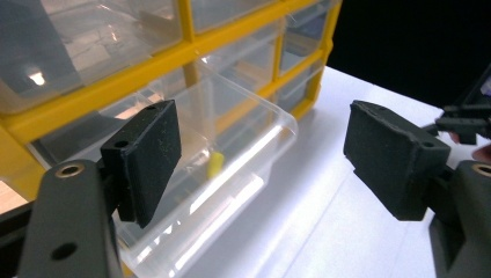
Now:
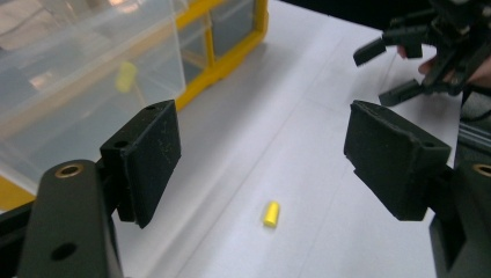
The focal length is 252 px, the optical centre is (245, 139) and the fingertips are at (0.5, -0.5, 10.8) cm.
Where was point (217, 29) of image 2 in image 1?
[280, 105]
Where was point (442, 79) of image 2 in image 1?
out of view
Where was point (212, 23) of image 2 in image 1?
[278, 102]
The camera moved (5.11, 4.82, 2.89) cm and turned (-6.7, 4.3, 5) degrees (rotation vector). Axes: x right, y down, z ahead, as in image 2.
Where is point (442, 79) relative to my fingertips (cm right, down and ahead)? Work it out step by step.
Same point in image 1: out of view, so can't triangulate
Depth ≈ 26.5 cm
Right of the camera ≈ 21.0 cm
Down from the camera ≈ -6.4 cm
From the fingertips = (right, down, depth) − fingertips = (21.0, -6.4, 26.5) − (0.5, -0.5, 10.8) = (20.5, -5.9, 15.7) cm
Would the fingertips close on that exact spot? no
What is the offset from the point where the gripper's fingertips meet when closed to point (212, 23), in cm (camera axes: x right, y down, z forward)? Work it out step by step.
Same point in image 1: (278, 102)
Lens distortion: small
Corrected for the turn = (278, 102) rotated by (6.7, -4.3, -5) degrees = (255, 70)
Disparity in y = 70 − 23 = 47 px
Pixels from centre = 70 − 139 = -69 px
Depth = (focal length × move down − pixels from centre × move ahead) ÷ disparity = (252 × 4.82 − (-69) × 2.89) ÷ 47 = (1214.64 − (-199.41)) ÷ 47 = 1414.05 ÷ 47 = 30.1 cm
Right of the camera = (x − centre x) × depth ÷ focal length = (212 − 245) × 30.1 ÷ 252 = -3.9 cm
Down from the camera = (y − centre y) × depth ÷ focal length = (23 − 139) × 30.1 ÷ 252 = -13.9 cm
From the fingertips = (right, down, depth) − fingertips = (-3.9, -13.9, 30.1) − (0.5, -0.5, 10.8) = (-4.4, -13.4, 19.3) cm
Would the fingertips close on that exact spot? no
